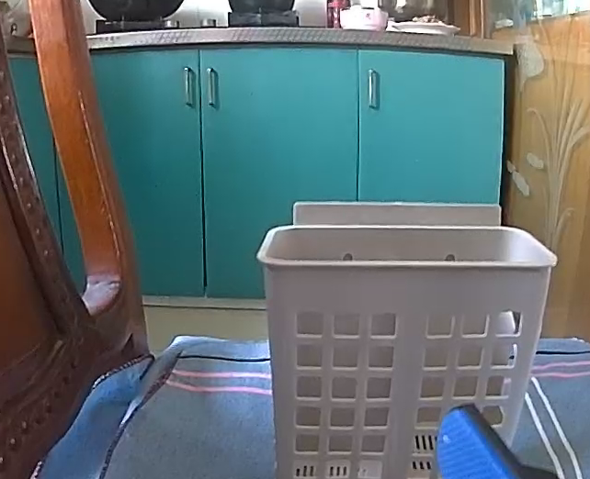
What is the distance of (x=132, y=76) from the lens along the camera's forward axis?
141.2 centimetres

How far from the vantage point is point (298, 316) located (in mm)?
270

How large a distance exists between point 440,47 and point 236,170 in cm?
64.0

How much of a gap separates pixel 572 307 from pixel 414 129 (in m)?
0.624

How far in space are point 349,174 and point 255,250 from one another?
332 mm

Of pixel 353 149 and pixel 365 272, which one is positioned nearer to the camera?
pixel 365 272

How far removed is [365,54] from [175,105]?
512 mm

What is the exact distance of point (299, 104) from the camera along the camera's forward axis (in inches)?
56.93

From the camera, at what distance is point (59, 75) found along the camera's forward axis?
360 millimetres

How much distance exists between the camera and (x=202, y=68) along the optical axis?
4.636 ft

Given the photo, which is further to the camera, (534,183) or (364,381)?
(534,183)

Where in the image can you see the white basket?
[400, 368]

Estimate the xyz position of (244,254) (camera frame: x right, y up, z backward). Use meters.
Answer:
(-0.138, -0.041, -1.567)

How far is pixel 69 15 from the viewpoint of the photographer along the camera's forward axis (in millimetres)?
362

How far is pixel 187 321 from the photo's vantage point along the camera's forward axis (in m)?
1.525

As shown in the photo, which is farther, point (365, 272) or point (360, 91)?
point (360, 91)

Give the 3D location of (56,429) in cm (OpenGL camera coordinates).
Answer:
(-12.5, -10.3, -27.3)

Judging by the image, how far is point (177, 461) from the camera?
1.107 ft
